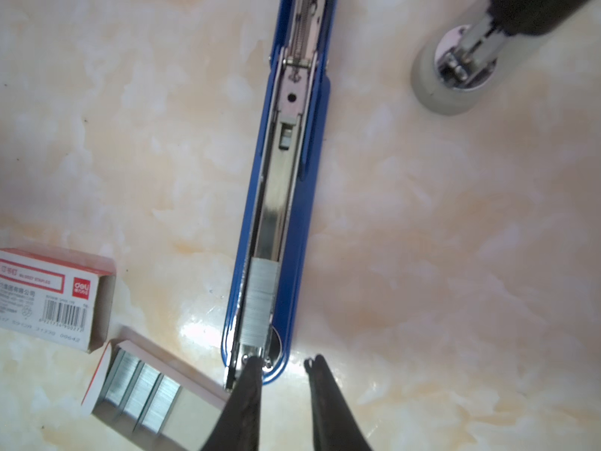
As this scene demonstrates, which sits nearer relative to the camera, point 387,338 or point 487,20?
point 487,20

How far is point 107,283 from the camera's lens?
0.14 meters

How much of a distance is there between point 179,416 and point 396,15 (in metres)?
0.23

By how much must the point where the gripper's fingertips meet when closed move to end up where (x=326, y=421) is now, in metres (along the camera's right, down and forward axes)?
(0.014, -0.005, -0.030)

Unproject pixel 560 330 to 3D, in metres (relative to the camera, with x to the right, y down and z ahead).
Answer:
(0.128, 0.049, 0.133)

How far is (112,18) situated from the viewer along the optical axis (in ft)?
0.44

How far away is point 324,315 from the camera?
135 millimetres

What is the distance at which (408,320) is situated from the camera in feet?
0.44

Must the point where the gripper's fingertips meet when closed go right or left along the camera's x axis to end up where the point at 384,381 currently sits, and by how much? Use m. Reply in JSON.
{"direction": "right", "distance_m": 0.051}

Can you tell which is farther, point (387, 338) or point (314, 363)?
point (387, 338)

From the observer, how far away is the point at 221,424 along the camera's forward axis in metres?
0.06

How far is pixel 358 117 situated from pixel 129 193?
0.431 ft

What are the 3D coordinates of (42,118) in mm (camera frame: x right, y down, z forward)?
(-150, -58, 137)

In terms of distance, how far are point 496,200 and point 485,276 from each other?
0.120ft

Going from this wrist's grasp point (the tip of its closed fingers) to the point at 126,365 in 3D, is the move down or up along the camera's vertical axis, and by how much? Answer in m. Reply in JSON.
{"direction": "down", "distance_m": 0.023}

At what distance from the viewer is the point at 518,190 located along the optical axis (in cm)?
13.3

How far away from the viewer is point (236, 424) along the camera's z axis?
0.202 ft

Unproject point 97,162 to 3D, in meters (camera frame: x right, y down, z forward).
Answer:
(-0.116, -0.034, 0.136)

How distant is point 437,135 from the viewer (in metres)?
0.13

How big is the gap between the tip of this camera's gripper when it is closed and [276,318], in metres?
0.04

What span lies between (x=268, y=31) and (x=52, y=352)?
0.690 ft

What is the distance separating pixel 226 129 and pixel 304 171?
0.161ft

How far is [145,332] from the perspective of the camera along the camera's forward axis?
137mm

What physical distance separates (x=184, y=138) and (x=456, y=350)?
0.584 ft
